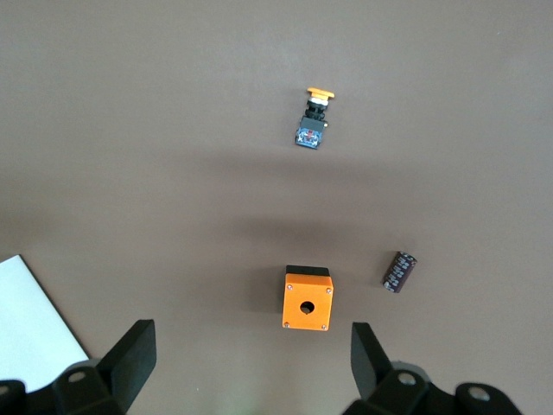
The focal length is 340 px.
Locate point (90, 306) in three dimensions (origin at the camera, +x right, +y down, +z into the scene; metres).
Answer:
(-0.339, 0.176, 0.597)

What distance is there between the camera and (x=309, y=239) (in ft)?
1.793

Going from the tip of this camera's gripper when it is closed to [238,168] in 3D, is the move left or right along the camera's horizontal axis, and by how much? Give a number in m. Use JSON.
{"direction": "left", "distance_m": 0.051}

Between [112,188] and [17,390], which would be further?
[112,188]

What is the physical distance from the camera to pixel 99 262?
571mm

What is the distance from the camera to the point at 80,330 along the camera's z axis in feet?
2.009

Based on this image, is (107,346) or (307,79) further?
(107,346)

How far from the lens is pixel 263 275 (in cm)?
56.8

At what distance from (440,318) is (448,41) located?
1.451 feet

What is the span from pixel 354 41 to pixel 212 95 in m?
0.214

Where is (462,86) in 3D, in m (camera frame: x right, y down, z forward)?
(0.262, -0.174, 0.472)

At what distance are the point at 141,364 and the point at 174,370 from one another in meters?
0.571

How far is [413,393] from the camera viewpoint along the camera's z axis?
97 millimetres

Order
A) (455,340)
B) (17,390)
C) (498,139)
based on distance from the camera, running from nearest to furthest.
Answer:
(17,390), (498,139), (455,340)

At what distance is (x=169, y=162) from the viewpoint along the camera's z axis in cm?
51.8

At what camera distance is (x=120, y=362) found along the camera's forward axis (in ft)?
0.381

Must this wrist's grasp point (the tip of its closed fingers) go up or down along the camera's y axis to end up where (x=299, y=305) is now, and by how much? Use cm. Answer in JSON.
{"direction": "down", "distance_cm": 8.8}

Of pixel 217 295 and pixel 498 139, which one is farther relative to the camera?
pixel 217 295

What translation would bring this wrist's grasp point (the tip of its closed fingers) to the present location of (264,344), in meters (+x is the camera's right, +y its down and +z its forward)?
(-0.015, 0.187, 0.444)

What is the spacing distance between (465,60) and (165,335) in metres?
0.658

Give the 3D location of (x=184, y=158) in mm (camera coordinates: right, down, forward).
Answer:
(-145, -77, 515)

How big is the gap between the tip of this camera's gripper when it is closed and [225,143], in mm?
384

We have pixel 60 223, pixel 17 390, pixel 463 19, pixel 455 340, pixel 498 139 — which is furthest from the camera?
pixel 455 340

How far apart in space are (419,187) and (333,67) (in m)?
0.222

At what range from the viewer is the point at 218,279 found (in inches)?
22.55

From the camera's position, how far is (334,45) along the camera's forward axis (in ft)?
1.518

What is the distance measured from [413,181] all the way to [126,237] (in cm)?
47.2
